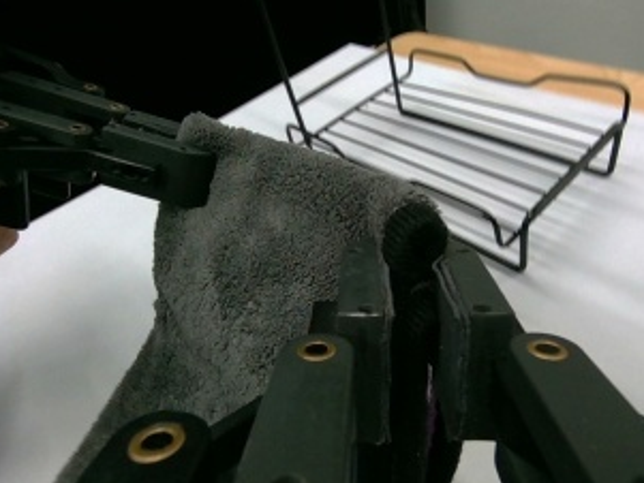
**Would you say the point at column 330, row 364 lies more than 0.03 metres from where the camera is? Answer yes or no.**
Yes.

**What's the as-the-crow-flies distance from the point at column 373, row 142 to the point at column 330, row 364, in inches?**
Best guess: 14.6 inches.

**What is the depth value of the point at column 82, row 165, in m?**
Its depth is about 0.170 metres.

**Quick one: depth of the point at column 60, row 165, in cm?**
16.6 centimetres, roughly.

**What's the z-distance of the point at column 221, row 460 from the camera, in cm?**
Looks like 6.3 centimetres.

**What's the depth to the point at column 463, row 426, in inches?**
3.1 inches from the camera.

